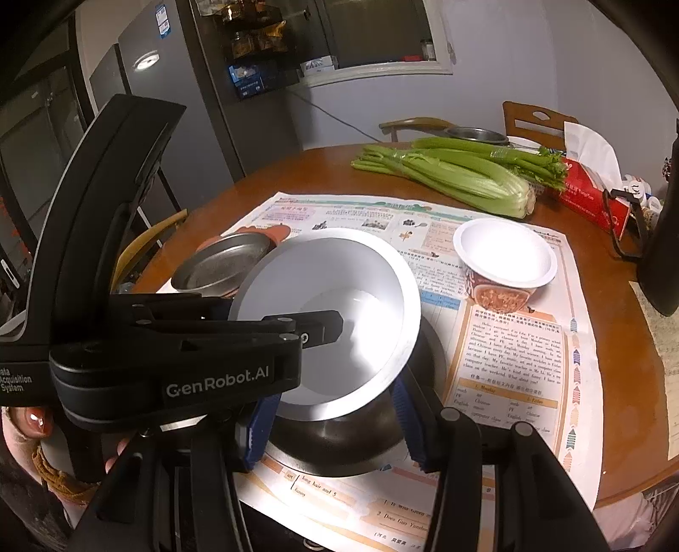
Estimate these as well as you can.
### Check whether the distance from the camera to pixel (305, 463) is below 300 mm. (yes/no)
Yes.

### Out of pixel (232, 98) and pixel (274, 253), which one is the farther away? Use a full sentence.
Given pixel (232, 98) and pixel (274, 253), the farther one from the lens is pixel (232, 98).

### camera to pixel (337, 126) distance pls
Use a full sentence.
From where the picture was taken, pixel (337, 126) is about 1274 mm away.

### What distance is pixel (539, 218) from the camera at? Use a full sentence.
Pixel (539, 218) appears at a camera distance of 309 mm.

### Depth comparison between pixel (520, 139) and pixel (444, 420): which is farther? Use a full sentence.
Comparing pixel (444, 420) and pixel (520, 139), the more distant object is pixel (520, 139).

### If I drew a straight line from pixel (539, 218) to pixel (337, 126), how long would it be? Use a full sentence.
The estimated distance from pixel (337, 126) to pixel (539, 218) is 1329 mm.

